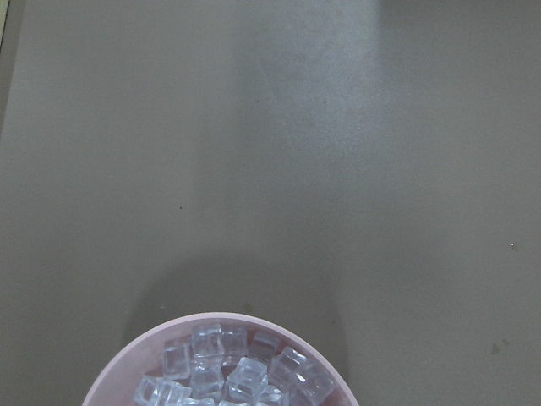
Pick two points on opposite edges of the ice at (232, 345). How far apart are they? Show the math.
Physical size ~ 1.7 cm
Edges: (223, 346), (246, 345)
Size in pixels = sqrt((246 - 223)**2 + (346 - 345)**2) = 23 px
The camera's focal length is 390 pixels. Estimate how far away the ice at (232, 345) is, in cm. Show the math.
Distance from the camera = focal length * physical size / size in pixels = 390 * 1.7 / 23 = 28.8 cm
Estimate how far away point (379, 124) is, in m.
0.37
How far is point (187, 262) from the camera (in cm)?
36.9
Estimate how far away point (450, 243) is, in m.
0.34
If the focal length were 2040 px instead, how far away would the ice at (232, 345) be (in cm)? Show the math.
Distance from the camera = focal length * physical size / size in pixels = 2040 * 1.7 / 23 = 150.8 cm
